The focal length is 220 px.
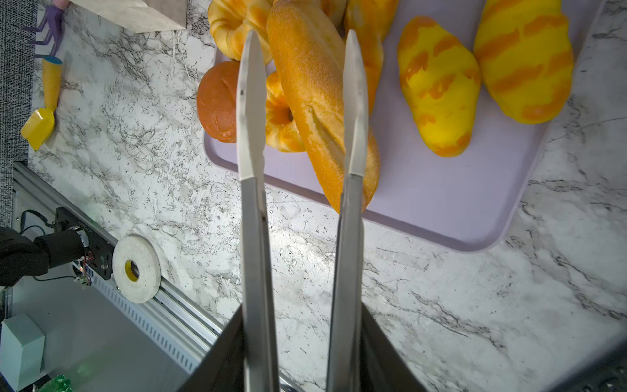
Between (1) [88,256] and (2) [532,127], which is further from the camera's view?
(1) [88,256]

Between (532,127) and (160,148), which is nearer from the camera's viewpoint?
(532,127)

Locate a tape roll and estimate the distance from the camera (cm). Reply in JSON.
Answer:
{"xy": [136, 268], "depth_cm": 43.2}

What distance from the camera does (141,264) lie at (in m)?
0.41

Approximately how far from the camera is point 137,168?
400 mm

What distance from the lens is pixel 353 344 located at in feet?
0.26

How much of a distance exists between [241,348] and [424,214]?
0.23m

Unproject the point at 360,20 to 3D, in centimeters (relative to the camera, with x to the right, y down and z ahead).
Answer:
(5.5, -15.6, 21.7)

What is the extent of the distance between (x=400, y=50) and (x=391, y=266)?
22.0 cm

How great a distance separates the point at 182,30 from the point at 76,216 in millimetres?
448

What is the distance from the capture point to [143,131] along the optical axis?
0.39 meters

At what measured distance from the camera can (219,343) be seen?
2.75 inches

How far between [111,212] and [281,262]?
380mm

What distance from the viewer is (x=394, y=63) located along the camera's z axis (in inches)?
9.40

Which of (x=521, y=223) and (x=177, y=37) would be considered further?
(x=177, y=37)

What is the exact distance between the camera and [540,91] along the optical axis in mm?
175

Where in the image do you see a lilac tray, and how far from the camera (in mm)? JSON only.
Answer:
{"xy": [441, 203], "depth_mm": 237}

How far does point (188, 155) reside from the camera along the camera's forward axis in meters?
0.36

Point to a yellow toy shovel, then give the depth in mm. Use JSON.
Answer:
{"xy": [44, 112], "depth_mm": 462}

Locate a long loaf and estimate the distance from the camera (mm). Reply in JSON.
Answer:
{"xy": [318, 101], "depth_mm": 175}

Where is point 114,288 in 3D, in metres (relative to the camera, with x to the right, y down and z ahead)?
(-0.396, 0.195, 0.458)
